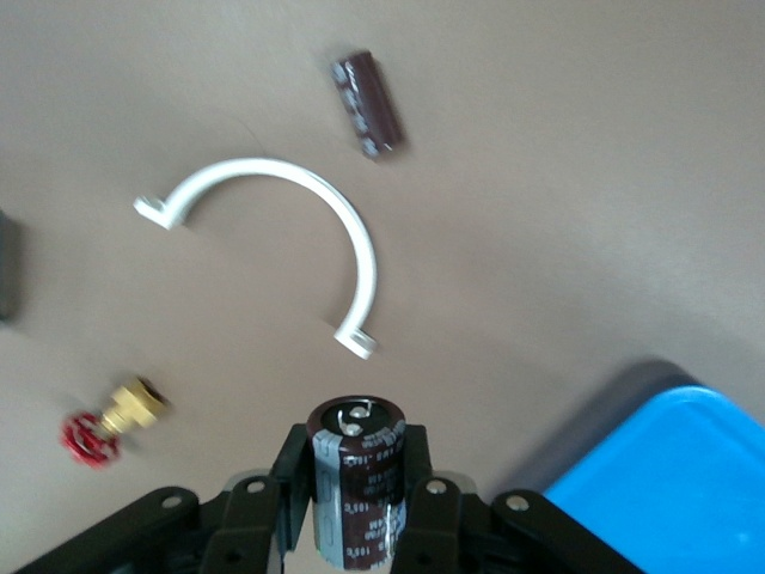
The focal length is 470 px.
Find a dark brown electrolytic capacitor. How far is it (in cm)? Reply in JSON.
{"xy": [356, 78], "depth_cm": 28.9}
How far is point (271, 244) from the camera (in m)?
0.35
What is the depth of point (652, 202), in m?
0.33
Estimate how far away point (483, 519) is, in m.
0.11
